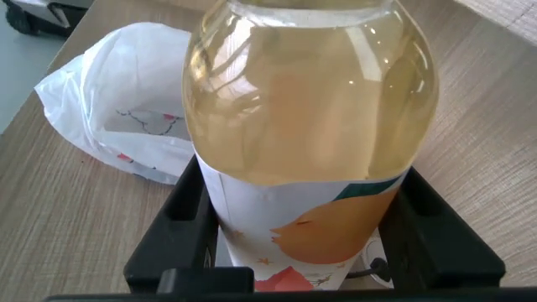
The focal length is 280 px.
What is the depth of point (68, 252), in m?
0.211
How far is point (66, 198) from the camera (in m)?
0.239
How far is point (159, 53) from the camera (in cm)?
32.7
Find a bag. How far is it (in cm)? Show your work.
Location: (111, 95)
Opposite edges: (111, 33), (116, 167)
Apparent span = sqrt((116 - 111)**2 + (167 - 33)**2) = 134 px
Physical span ~ 13.0 cm
Distance = focal length * physical span / apparent span = 280 * 13.0 / 134 = 27.2 cm
